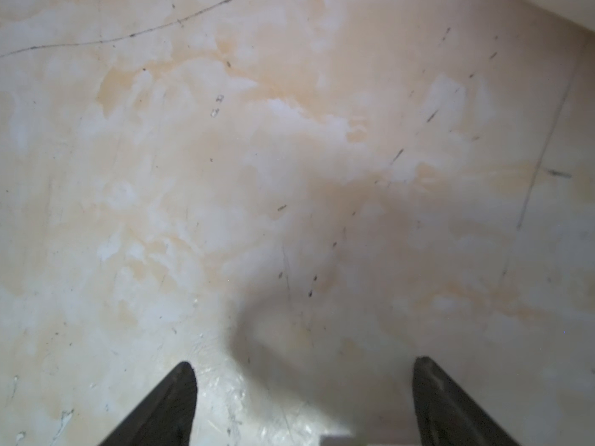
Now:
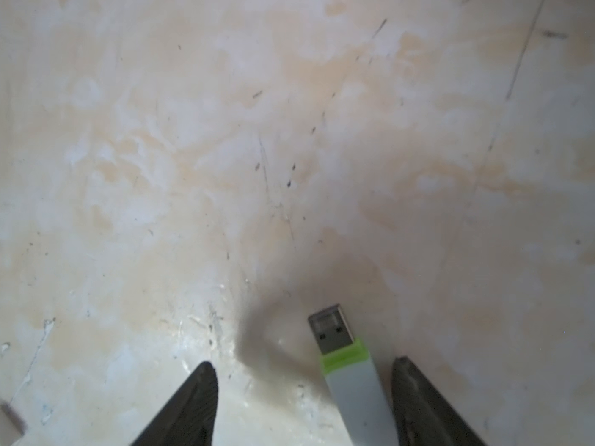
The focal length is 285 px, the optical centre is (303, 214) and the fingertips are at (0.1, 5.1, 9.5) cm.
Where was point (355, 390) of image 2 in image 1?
out of view
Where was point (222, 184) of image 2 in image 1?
[246, 289]
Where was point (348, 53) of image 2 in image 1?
[367, 177]
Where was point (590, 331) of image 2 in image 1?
out of view
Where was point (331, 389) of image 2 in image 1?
out of view
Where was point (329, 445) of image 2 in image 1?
out of view
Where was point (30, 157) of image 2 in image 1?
[63, 250]
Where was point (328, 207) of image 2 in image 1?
[348, 319]
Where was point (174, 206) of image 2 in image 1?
[198, 307]
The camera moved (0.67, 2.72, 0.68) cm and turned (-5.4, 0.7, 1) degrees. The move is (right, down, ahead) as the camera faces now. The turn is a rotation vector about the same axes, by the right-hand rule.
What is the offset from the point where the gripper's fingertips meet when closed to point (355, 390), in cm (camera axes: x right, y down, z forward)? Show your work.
Match in image 1: out of view, so can't triangulate
Depth ~ 9.4 cm
Right of the camera ~ 1.7 cm
Down from the camera ~ 5.4 cm
Offset = (right, down, depth) - fingertips = (1.7, 5.4, 9.4) - (0.1, 5.1, 9.5) = (1.6, 0.3, -0.1) cm
If I closed now, would that point be between the fingertips? yes
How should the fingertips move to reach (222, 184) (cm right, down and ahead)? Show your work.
Match in image 1: (246, 289)
Lens distortion: small, but non-square pixels can throw off triangulation
Depth ~ 10.4 cm
Right of the camera = (x - centre x) * depth / focal length = (222 - 303) * 10.4 / 285 = -3.0 cm
Down from the camera = (y - centre y) * depth / focal length = (184 - 214) * 10.4 / 285 = -1.1 cm
Offset = (right, down, depth) - fingertips = (-3.0, -1.1, 10.4) - (0.1, 5.1, 9.5) = (-3.1, -6.2, 0.9) cm
If I closed now, would that point be between the fingertips? no
